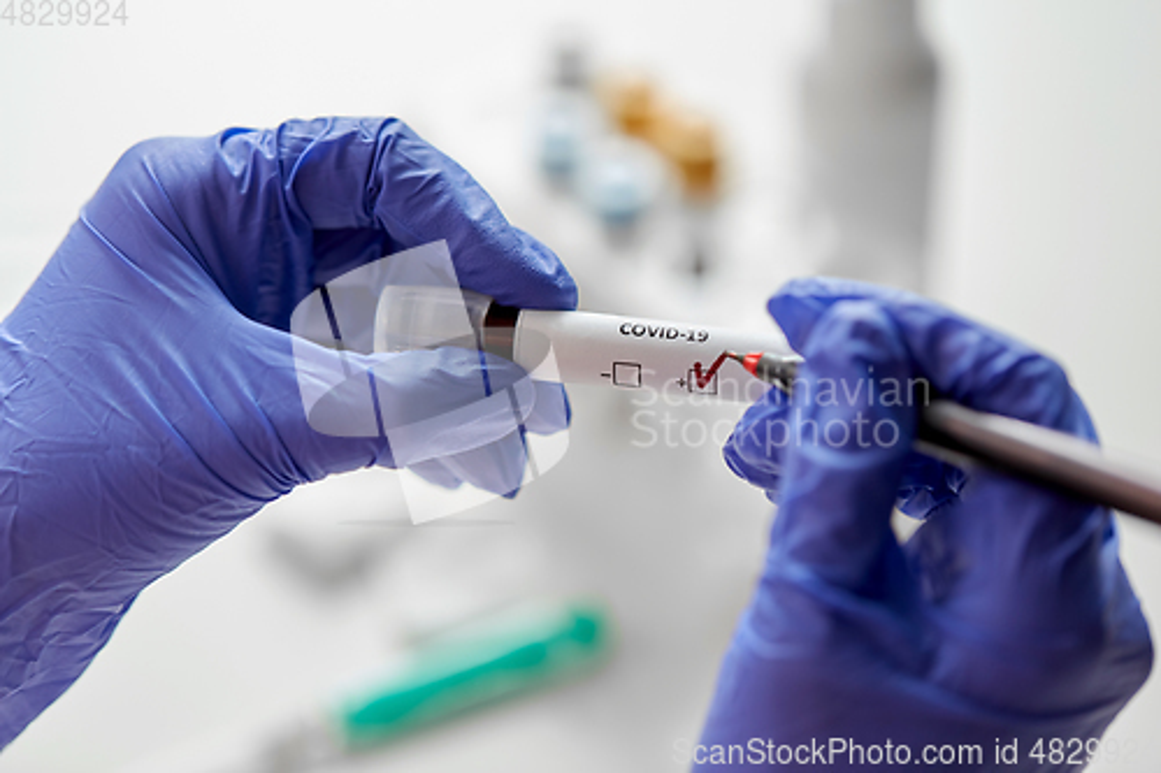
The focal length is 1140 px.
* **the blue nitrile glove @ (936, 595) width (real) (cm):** 9.1
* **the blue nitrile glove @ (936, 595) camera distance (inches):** 8.6
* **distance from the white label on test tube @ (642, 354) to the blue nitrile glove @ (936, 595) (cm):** 8.4
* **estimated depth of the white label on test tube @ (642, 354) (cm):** 26.1
